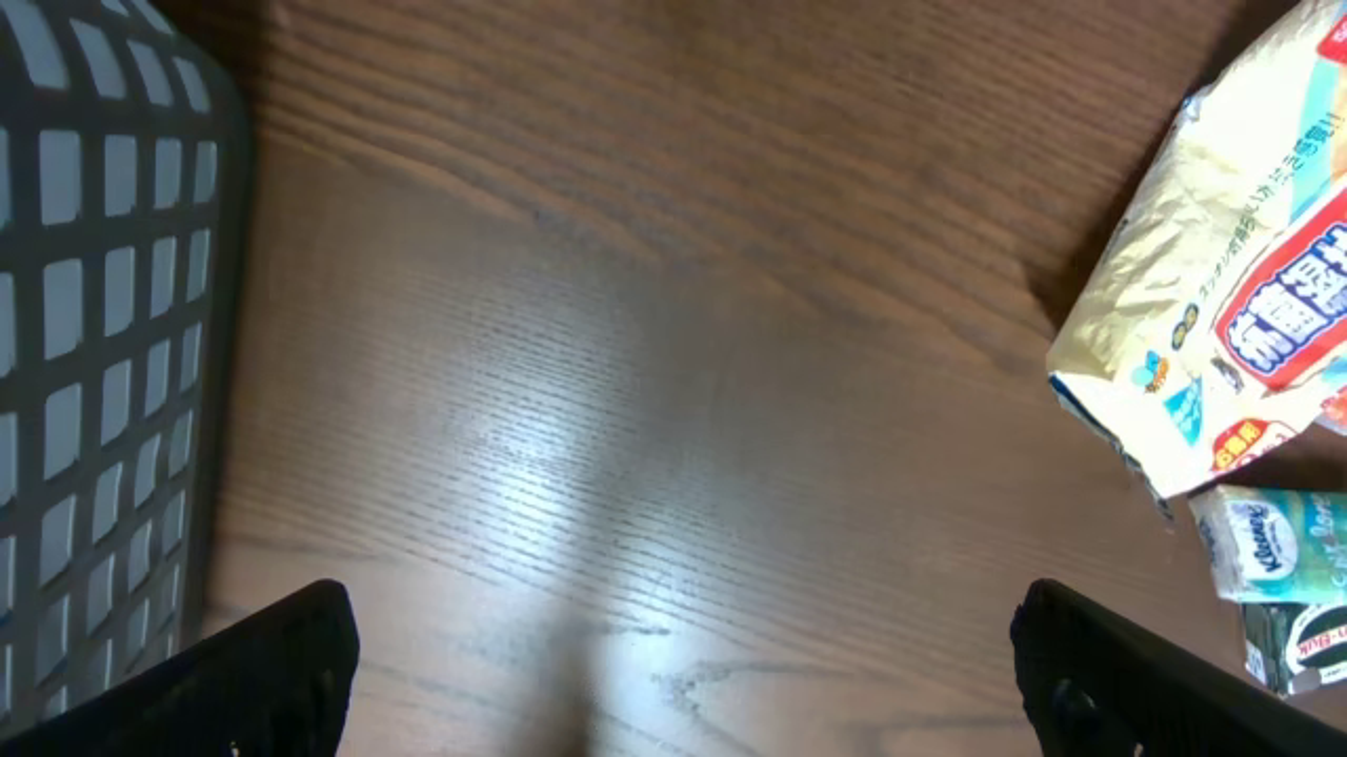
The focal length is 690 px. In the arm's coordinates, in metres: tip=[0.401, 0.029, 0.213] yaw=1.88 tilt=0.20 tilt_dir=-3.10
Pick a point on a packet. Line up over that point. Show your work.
Packet: at (1274, 533)
Where the gripper would land: (651, 325)
Gap right in the image ~ 0.289 m
Gap up in the image ~ -0.092 m
Image right, in the arm's axes = (cos(yaw), sin(yaw)) = (cos(1.88), sin(1.88)) = (-0.304, 0.953)
Image up, in the arm's axes = (-sin(yaw), cos(yaw)) = (-0.953, -0.304)
Move = gap right * image right + gap up * image up = 0.289 * (-0.304, 0.953) + (-0.092) * (-0.953, -0.304) = (0.000, 0.303) m
Target = tip + move = (0.401, 0.029) + (0.000, 0.303) = (0.401, 0.332) m
Distance to move = sqrt(0.000**2 + 0.303**2) = 0.303 m
Lined up before moving (within 0.02 m)? 0.303 >= 0.02, so no
